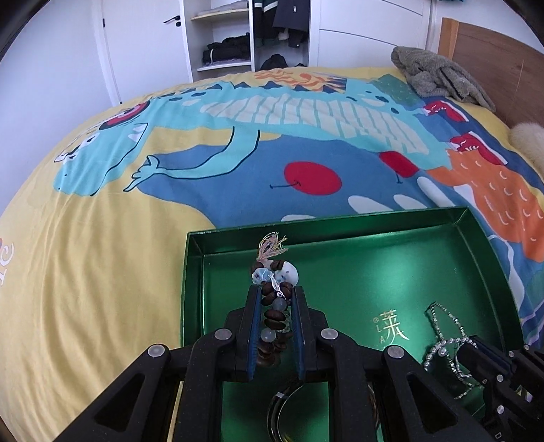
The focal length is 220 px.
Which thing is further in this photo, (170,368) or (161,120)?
(161,120)

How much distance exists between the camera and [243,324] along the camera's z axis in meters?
0.084

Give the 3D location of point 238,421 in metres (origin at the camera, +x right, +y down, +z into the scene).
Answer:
(-0.024, 0.135, 0.100)

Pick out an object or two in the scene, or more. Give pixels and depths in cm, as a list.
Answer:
- cartoon bedspread [93,259]: 18.1 cm

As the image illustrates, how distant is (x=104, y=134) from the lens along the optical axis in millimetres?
429

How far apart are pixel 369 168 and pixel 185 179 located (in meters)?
0.232

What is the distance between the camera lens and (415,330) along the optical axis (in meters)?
0.134

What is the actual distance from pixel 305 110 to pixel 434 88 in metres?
0.441

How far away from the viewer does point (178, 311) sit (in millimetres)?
152

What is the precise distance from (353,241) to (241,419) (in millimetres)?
174

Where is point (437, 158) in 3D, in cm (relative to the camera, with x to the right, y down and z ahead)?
(27.9, -11.2, 28.4)

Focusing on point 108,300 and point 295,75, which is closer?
point 108,300

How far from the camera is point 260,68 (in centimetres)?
119.7

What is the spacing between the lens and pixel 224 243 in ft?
0.571

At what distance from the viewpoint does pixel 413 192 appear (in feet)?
0.755

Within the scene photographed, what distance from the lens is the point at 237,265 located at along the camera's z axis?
17.7cm

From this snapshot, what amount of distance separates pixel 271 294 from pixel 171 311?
0.311 feet

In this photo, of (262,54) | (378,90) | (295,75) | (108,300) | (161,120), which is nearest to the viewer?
(108,300)
